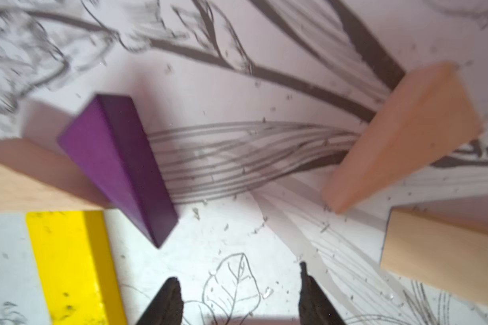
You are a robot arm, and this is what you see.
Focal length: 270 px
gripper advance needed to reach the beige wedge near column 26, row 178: 3 centimetres
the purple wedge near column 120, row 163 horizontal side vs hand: left
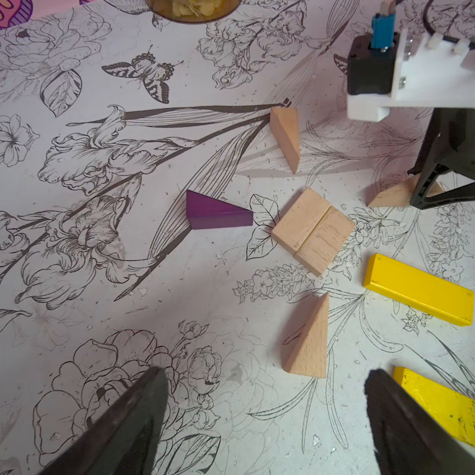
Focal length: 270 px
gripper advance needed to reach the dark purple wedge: 15 centimetres
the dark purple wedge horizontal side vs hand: left
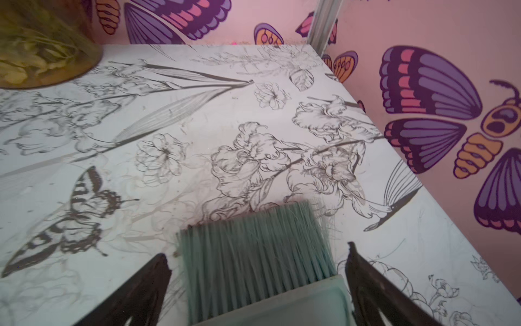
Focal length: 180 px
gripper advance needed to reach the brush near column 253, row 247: 4 centimetres
